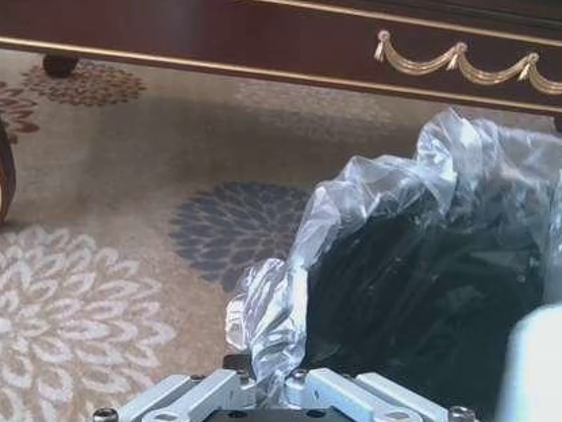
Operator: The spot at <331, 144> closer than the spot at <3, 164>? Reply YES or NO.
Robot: NO
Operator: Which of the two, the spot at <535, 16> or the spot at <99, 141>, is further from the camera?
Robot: the spot at <99, 141>
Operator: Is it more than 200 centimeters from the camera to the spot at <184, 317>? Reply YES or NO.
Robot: NO
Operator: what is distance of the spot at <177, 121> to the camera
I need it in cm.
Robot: 128.1 centimeters
